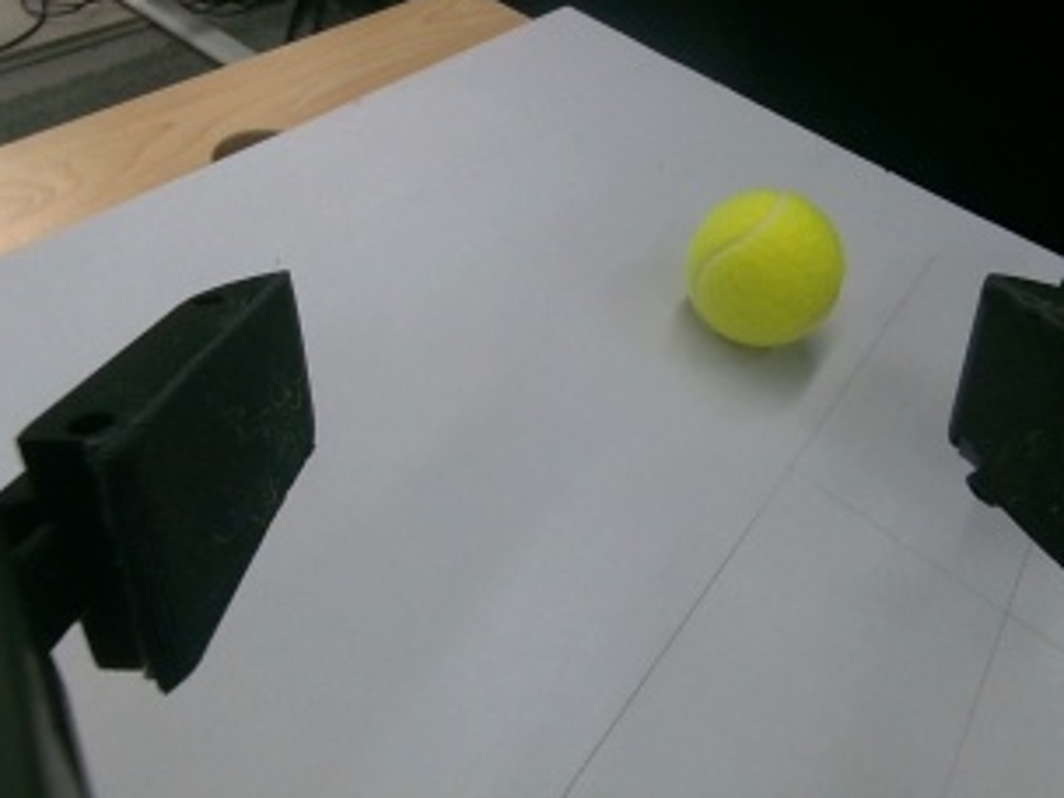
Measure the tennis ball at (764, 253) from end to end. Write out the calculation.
True span: about 6.3 cm
Edges: (764, 190), (764, 344)
Apparent span = 344 - 190 = 154 px
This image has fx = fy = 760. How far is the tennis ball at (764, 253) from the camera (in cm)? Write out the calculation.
Depth = focal length * true span / apparent span = 760 * 6.3 / 154 = 31.1 cm
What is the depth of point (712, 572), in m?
0.269
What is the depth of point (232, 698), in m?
0.216
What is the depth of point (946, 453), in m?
0.325
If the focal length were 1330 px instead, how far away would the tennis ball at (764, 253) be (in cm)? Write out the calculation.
Depth = focal length * true span / apparent span = 1330 * 6.3 / 154 = 54.4 cm
